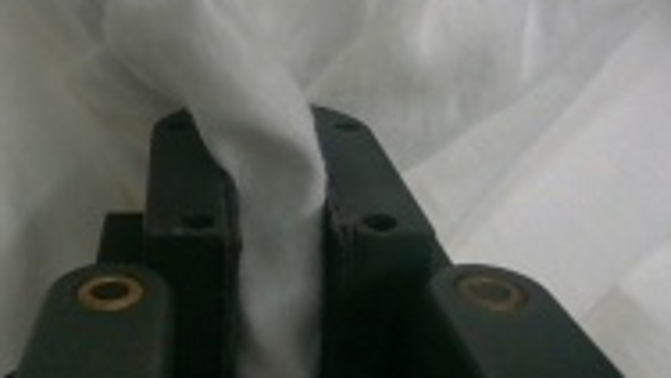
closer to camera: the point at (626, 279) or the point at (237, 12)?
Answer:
the point at (237, 12)
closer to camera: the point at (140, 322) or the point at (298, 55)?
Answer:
the point at (140, 322)
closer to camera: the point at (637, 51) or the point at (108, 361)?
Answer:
the point at (108, 361)
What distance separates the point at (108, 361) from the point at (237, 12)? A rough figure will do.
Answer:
50 mm
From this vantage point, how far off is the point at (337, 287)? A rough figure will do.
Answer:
81 mm
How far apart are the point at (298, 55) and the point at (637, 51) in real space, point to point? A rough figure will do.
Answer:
118 mm
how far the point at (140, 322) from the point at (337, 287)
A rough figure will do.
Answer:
22 mm
